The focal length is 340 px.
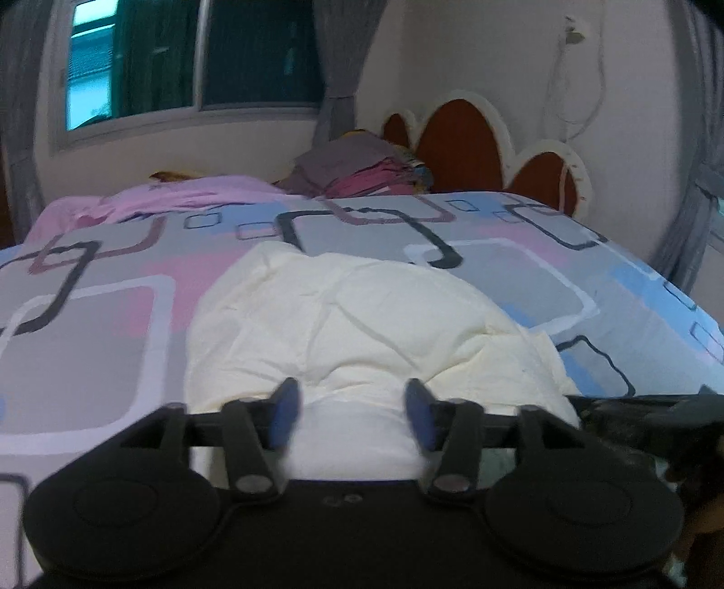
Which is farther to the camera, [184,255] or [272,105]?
[272,105]

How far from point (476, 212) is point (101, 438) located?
29.38 inches

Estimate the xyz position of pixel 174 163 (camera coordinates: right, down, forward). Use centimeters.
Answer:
(-97.0, -77.5, 152.0)

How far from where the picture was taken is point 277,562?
1.59 inches

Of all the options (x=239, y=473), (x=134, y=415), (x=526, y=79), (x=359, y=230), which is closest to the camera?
(x=239, y=473)

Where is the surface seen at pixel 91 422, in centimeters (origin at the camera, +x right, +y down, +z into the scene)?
(-19.7, 8.7, 18.5)

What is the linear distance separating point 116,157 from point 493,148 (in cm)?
187.0

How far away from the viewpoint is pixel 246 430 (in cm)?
8.3

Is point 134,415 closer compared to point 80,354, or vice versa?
point 134,415

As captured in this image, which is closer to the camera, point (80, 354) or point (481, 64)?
point (80, 354)

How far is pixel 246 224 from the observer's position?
1.703 feet

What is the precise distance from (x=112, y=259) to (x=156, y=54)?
1.672 m

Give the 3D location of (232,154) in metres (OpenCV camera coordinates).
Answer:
(-0.671, -0.846, 1.653)

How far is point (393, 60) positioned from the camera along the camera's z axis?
1.714 metres

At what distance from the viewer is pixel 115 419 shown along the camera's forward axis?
194 millimetres

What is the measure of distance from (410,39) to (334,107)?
27.01 inches

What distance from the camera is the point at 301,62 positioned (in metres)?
1.571

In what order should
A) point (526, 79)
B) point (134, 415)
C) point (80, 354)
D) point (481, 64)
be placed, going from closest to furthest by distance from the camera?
1. point (134, 415)
2. point (80, 354)
3. point (526, 79)
4. point (481, 64)

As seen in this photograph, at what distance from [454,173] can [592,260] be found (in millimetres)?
1054

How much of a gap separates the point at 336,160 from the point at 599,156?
1171 mm

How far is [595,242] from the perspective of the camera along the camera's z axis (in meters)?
0.652

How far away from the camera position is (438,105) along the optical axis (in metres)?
1.435

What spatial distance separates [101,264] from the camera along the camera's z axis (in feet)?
1.238
